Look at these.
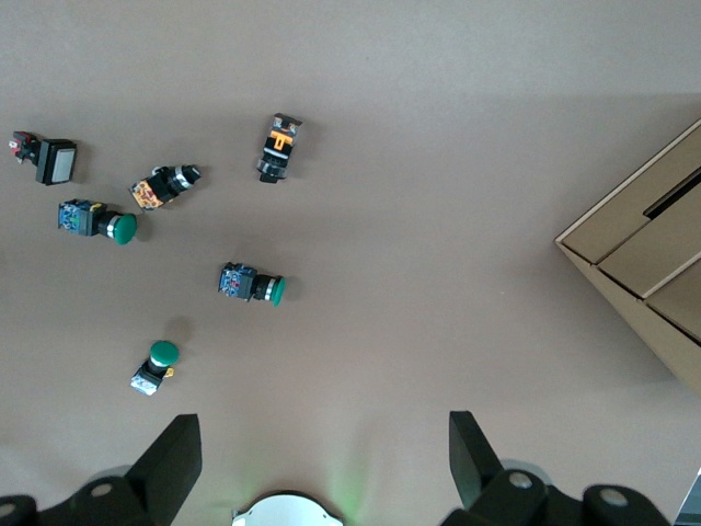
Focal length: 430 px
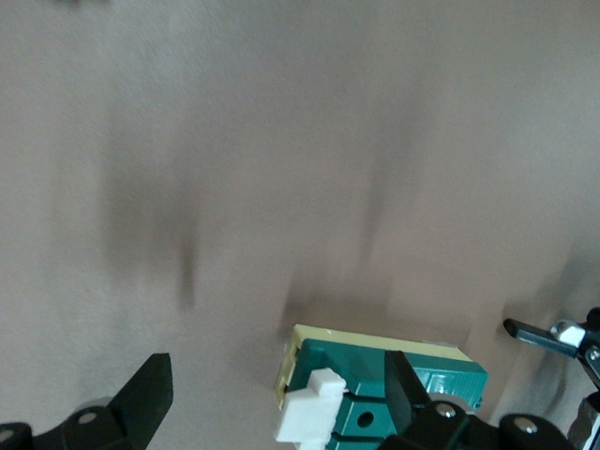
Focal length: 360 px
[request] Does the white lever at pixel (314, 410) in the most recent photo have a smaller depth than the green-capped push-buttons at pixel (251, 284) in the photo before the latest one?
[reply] Yep
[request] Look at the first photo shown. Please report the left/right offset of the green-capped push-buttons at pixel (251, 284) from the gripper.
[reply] Left by 113 mm
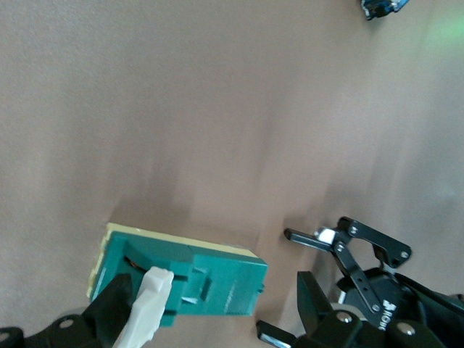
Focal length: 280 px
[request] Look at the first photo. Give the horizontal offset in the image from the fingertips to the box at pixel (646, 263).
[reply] Right by 291 mm
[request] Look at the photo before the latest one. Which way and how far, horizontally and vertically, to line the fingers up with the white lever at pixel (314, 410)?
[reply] Right by 16 mm / down by 23 mm
